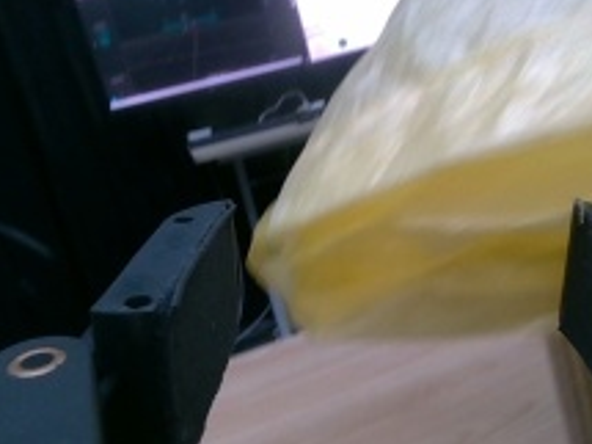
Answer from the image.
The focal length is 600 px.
Can you estimate how far point (4, 235) is from point (125, 144)?
[A] 0.71 m
[B] 1.28 m
[C] 4.07 m
[D] 2.28 m
Answer:
[A] 0.71 m
Tell me the distance from the viewpoint to point (147, 128).
[A] 4.37 m
[B] 2.01 m
Answer:
[B] 2.01 m
How far does the camera sit from point (4, 235)?
[A] 1.36 m
[B] 2.53 m
Answer:
[A] 1.36 m
